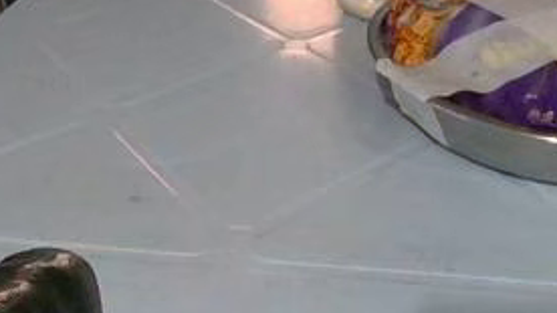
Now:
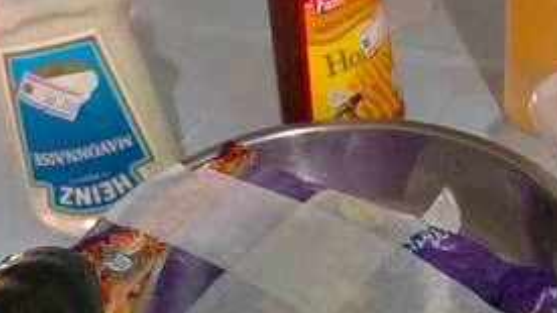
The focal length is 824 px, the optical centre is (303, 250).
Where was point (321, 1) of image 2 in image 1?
out of view
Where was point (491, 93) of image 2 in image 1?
out of view
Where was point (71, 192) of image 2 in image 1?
out of view
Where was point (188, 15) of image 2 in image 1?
out of view
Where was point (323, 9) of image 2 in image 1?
out of view
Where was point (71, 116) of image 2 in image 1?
out of view
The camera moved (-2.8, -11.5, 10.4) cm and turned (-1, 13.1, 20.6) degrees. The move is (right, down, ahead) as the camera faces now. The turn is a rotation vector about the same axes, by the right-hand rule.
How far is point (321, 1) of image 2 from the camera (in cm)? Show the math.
Same point in image 1: out of view, so can't triangulate
Estimated depth ≈ 30.2 cm
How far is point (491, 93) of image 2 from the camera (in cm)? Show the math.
Same point in image 1: out of view, so can't triangulate
Estimated depth ≈ 37.6 cm
